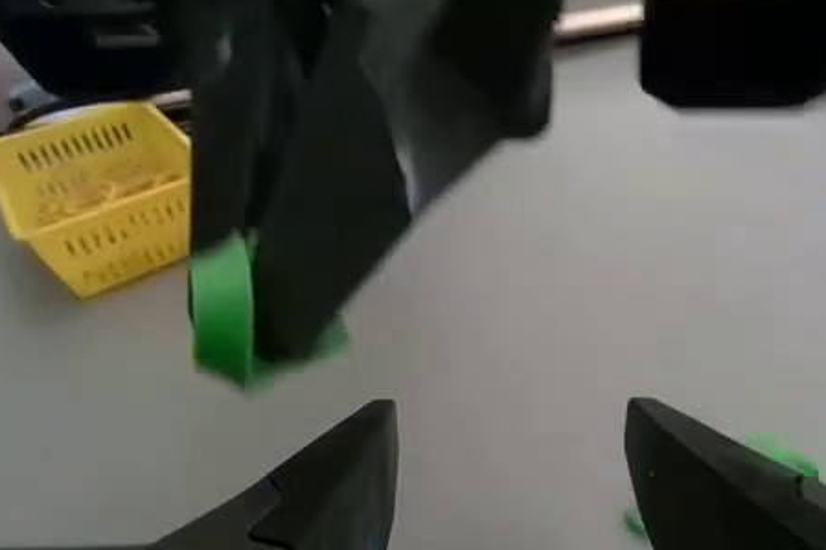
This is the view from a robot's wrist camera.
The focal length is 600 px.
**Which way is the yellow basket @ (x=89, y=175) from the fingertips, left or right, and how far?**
left: 28.2 cm

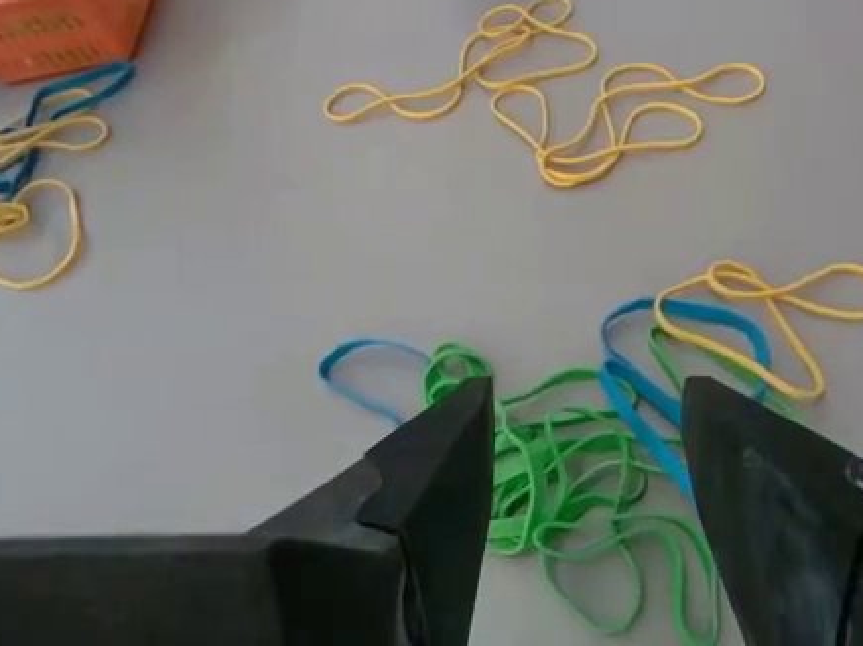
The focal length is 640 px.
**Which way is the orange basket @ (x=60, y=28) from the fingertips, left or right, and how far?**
left: 29.8 cm

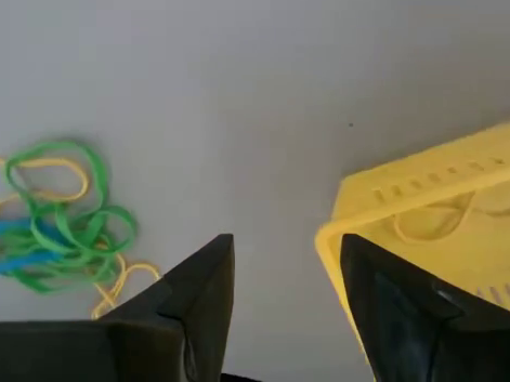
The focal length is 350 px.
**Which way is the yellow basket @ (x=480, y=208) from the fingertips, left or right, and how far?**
right: 9.9 cm

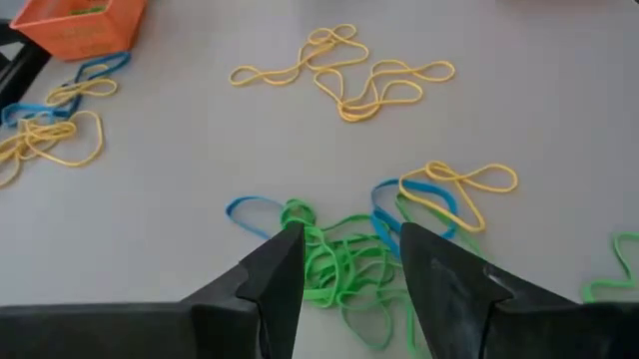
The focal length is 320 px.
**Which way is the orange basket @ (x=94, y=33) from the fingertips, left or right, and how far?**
left: 28.3 cm

